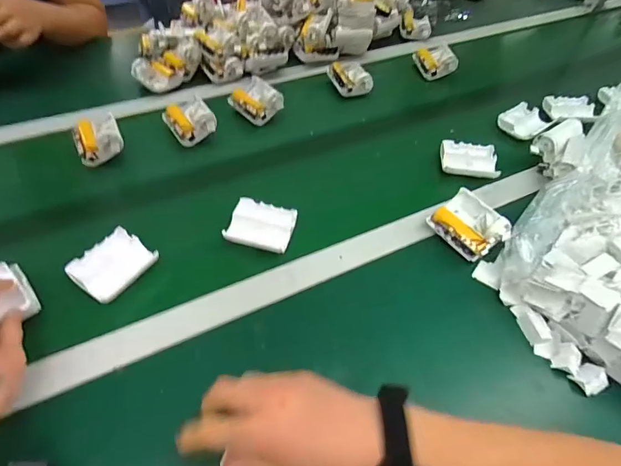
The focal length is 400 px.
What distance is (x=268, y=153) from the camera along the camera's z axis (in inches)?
27.26

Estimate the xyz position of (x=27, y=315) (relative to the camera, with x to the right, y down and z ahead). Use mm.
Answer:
(-286, 83, 394)

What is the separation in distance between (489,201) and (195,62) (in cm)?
56.0

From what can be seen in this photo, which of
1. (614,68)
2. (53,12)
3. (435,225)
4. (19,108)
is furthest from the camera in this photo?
(614,68)

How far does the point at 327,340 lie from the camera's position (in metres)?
0.442

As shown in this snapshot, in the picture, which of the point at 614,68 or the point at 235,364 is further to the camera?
the point at 614,68

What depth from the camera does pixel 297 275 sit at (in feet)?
1.559

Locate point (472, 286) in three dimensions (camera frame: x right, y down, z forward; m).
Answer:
(0.193, 0.064, 0.498)

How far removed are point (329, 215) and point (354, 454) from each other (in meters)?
0.468

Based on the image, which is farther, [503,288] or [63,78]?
[63,78]

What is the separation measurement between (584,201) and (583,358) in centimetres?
20.3

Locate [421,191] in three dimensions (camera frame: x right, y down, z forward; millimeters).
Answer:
(172, -64, 643)

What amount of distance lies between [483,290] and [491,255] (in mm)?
45

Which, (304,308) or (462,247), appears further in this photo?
(462,247)

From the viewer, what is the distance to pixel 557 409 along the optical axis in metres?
0.424

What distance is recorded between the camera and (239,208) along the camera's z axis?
0.522 metres

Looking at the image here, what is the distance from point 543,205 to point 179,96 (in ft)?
1.967

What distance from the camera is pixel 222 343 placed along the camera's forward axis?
41.6 cm

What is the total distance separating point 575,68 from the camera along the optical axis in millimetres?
1055

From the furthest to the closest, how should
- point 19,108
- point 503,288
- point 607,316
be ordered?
point 19,108 → point 503,288 → point 607,316

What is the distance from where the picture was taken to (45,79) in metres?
0.852

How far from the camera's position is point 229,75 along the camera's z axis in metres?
0.753

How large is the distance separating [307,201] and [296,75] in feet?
0.812
